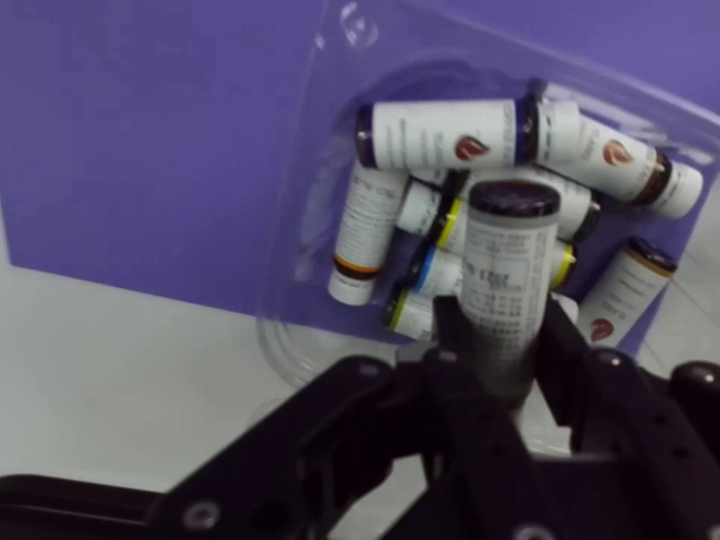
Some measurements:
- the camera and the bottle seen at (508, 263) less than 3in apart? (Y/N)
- N
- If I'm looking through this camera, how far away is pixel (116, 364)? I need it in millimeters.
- around 328mm
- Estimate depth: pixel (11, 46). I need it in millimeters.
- around 252mm
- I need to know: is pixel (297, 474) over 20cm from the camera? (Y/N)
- N
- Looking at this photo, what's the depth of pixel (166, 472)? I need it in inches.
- around 14.3in
